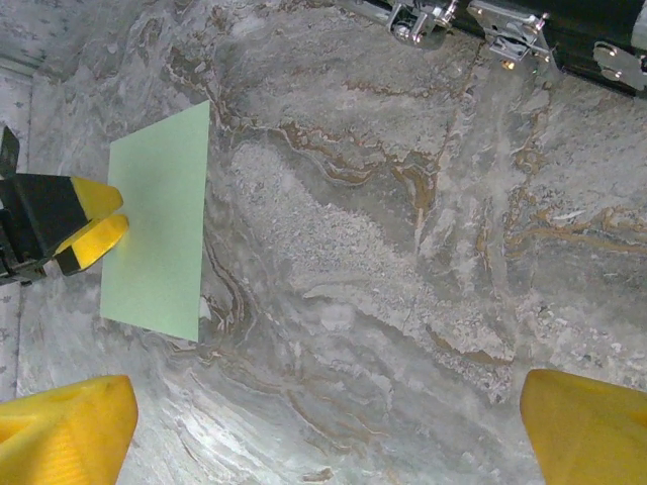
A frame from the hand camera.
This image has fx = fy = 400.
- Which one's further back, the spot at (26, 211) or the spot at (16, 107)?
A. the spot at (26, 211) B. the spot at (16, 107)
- B
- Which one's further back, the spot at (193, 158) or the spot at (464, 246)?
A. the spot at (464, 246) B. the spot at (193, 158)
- B
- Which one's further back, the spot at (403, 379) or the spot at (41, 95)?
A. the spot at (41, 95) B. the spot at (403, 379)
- A
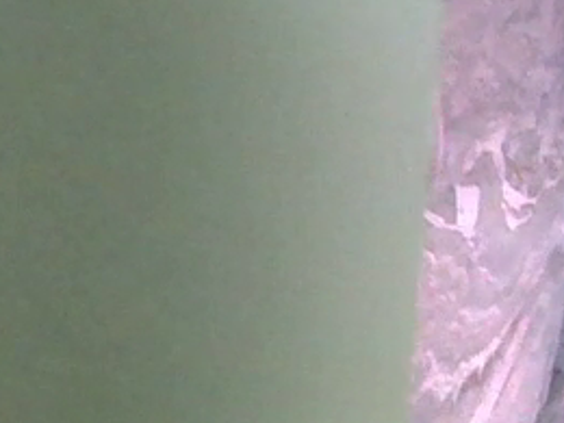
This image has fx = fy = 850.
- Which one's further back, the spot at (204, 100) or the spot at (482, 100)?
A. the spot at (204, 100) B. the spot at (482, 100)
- B
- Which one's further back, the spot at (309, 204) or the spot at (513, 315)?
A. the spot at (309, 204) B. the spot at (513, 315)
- B
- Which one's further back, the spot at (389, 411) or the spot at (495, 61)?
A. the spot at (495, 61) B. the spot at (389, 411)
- A
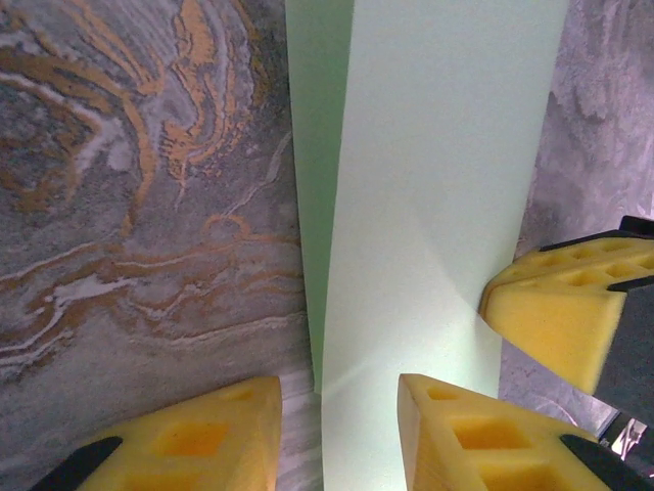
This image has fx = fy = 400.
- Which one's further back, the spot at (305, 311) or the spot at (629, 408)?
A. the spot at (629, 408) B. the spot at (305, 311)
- A
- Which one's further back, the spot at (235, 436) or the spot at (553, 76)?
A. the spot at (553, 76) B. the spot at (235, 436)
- A
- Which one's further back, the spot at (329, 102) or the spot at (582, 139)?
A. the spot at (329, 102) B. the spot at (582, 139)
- B
